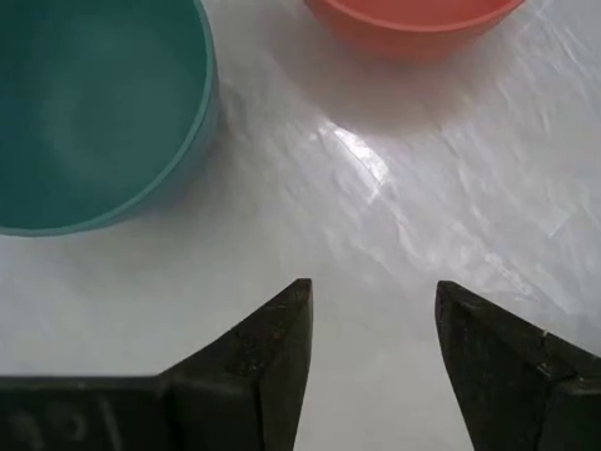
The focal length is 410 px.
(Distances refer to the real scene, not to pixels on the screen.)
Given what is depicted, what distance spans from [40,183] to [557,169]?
31.3 cm

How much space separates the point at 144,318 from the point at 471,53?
0.886ft

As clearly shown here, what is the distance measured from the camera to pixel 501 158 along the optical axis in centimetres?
25.0

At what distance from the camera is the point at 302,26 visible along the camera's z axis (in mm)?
272

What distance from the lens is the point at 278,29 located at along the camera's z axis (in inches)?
10.75

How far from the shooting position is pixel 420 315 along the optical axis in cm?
24.3

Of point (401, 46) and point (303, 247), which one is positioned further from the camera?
point (303, 247)

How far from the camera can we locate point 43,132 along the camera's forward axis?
0.851 feet

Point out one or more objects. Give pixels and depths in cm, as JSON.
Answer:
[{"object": "teal bowl", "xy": [58, 100], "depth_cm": 26.5}]

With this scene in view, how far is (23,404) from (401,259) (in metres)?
0.23

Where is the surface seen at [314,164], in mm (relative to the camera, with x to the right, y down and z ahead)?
(10, -39, 260)

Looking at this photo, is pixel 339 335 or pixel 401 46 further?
pixel 339 335

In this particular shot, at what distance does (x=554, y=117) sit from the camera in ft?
0.82

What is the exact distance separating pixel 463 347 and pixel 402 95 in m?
0.21

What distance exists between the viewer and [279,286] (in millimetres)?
252

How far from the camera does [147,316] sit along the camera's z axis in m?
0.26

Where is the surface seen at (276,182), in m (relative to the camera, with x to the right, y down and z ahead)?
(-0.015, -0.027, 0.260)
